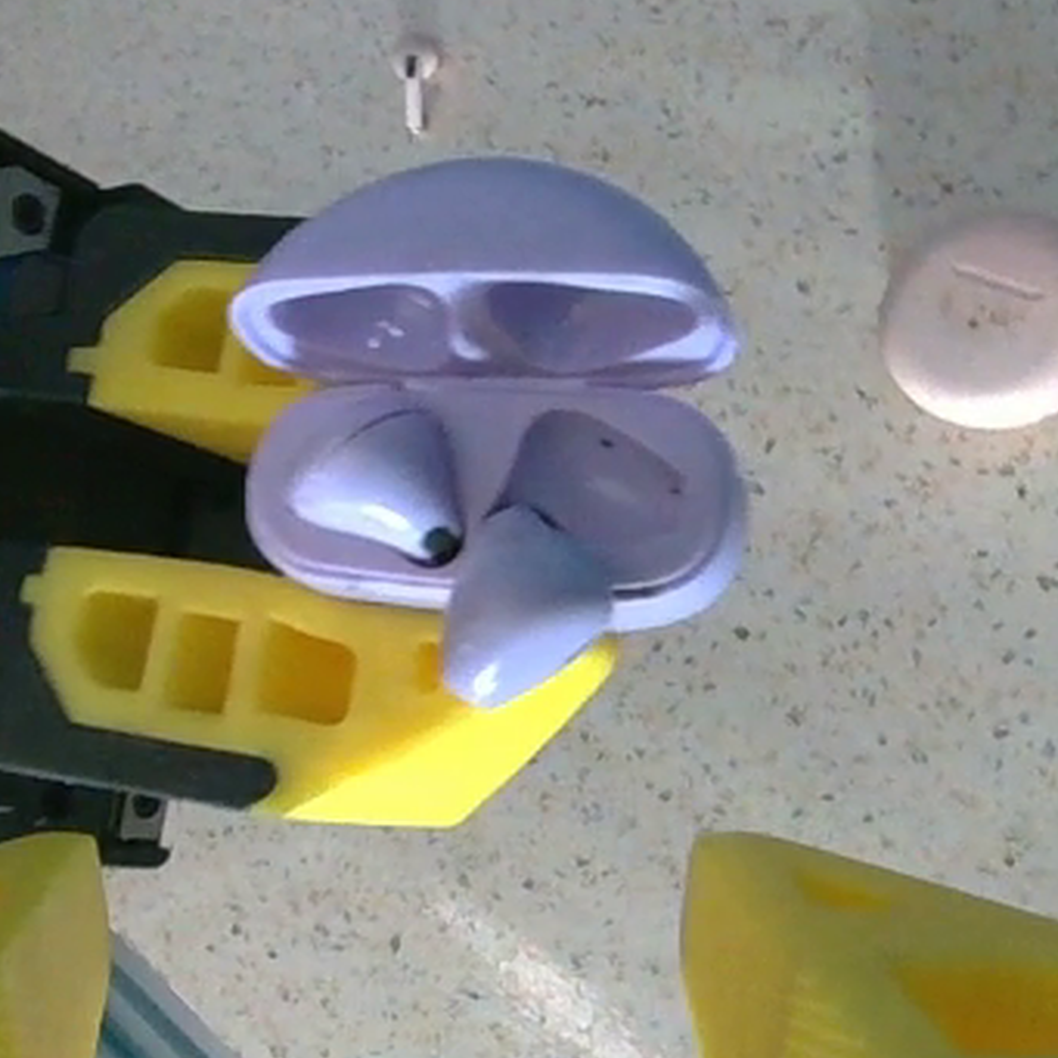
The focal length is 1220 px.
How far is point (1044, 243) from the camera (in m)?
0.263
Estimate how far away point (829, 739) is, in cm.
28.9
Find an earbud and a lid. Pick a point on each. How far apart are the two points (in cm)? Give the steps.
Earbud: at (380, 488), depth ≈ 11.3 cm
Lid: at (463, 265), depth ≈ 10.6 cm
Gap in the image plane ≈ 2.1 cm
Depth gap = 11.3 − 10.6 = 0.7 cm
Straight-line distance = √(gap in the image plane² + depth gap²) = √(2.1² + 0.7²) = 2.2 cm
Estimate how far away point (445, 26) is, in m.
0.407
